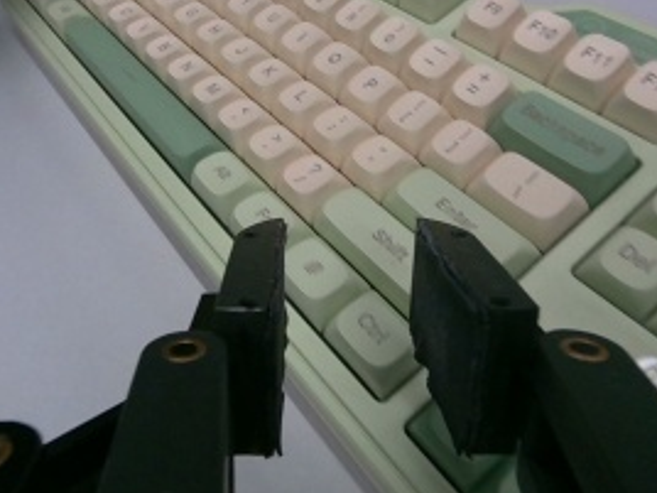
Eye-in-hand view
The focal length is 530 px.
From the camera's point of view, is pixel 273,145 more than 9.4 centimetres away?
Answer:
yes
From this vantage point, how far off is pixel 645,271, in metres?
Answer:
The camera is 0.125 metres from pixel 645,271.
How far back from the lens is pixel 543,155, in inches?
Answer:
Close to 5.7 inches.
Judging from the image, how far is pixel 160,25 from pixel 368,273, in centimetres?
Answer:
Approximately 14.6 centimetres.
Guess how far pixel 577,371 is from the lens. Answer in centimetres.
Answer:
It's roughly 6.6 centimetres from the lens.
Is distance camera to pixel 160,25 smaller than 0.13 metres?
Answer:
no
